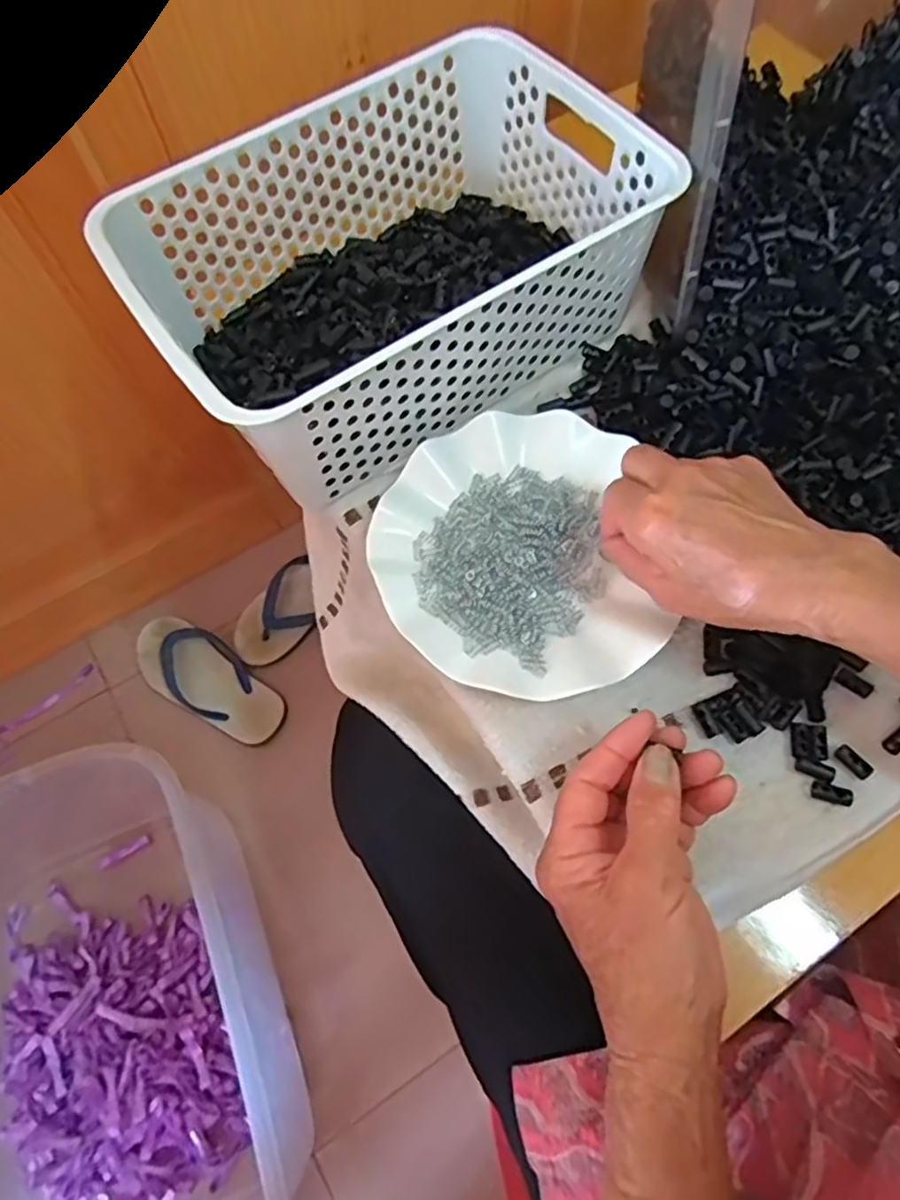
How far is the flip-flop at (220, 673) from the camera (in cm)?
89.5
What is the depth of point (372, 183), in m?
0.383
